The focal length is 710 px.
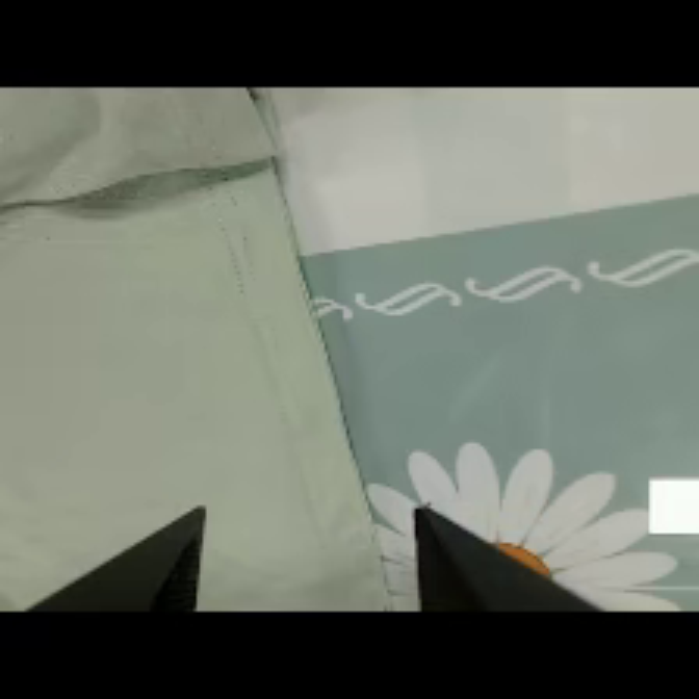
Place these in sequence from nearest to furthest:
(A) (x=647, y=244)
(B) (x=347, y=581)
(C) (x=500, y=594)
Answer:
(C) (x=500, y=594), (A) (x=647, y=244), (B) (x=347, y=581)

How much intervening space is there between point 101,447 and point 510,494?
0.540 ft

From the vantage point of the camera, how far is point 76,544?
0.332 metres

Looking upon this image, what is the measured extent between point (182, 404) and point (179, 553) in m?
0.119

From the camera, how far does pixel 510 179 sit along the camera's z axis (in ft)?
0.679

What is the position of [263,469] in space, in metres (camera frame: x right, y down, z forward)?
(-0.016, 0.032, 0.281)

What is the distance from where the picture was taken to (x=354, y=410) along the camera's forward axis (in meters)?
0.257

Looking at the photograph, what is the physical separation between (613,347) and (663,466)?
0.148ft

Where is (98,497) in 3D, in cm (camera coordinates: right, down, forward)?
(-9.0, 4.8, 31.3)

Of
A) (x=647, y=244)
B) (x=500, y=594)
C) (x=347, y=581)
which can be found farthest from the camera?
(x=347, y=581)

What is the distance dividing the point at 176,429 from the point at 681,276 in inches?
7.20

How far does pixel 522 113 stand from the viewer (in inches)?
7.82

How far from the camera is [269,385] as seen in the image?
0.858 ft

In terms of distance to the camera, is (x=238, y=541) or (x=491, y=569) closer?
(x=491, y=569)

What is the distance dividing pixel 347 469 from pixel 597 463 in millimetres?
87

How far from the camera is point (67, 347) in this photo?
0.279 meters

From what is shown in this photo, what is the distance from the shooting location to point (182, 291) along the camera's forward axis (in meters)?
0.253

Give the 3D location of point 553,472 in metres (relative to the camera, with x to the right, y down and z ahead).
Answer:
(0.086, 0.029, 0.245)

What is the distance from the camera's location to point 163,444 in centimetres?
28.9

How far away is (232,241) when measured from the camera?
9.41 inches

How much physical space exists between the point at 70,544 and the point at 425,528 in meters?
0.210

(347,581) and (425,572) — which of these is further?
(347,581)
